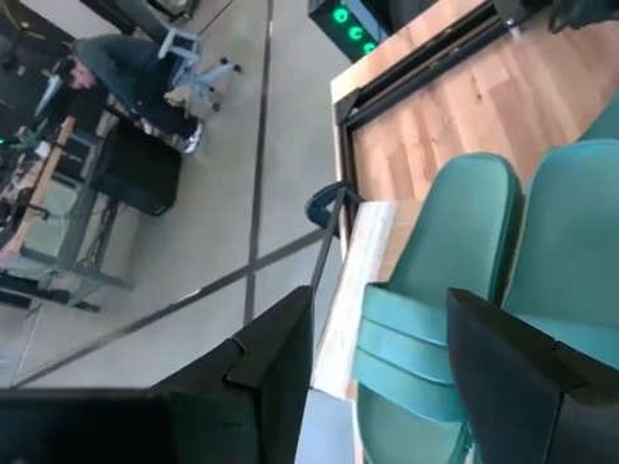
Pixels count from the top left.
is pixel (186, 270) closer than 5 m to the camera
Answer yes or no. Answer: yes
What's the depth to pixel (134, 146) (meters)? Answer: The camera is 3.631 m from pixel (134, 146).
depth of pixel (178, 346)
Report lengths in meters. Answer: It's about 2.672 m away.
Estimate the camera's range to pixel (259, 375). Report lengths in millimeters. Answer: Pixel (259, 375) sits about 62 mm away.
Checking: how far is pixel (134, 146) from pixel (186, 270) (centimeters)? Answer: About 129.6 cm.
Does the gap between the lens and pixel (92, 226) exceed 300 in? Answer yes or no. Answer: no
